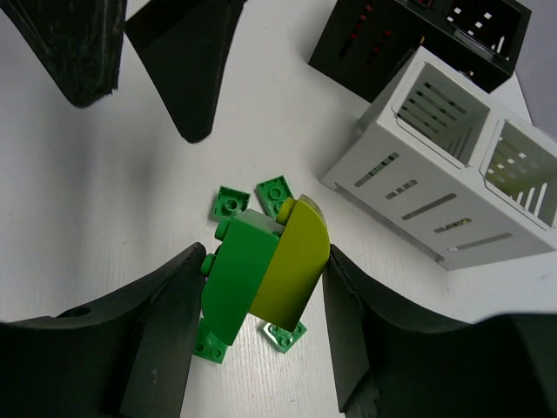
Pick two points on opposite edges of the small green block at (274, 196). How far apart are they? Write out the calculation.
Actual span ~ 3.5 cm
Edge pixels: (261, 203), (289, 189)
Span in pixels = sqrt((289 - 261)**2 + (203 - 189)**2) = 31 px
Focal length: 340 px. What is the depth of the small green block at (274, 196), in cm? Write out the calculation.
Depth = focal length * actual span / span in pixels = 340 * 3.5 / 31 = 38.4 cm
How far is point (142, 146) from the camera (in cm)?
35.4
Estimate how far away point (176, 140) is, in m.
0.365
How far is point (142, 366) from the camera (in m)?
0.080
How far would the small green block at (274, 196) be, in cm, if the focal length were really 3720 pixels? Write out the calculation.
Depth = focal length * actual span / span in pixels = 3720 * 3.5 / 31 = 420.0 cm
